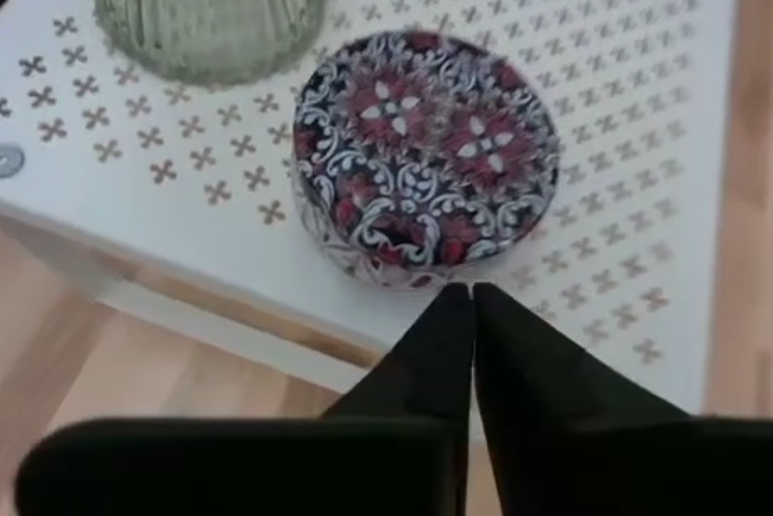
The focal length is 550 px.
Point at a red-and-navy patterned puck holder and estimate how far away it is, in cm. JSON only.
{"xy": [423, 158], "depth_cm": 12.3}
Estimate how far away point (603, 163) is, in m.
0.18
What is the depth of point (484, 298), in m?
0.10
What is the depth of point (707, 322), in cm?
15.9
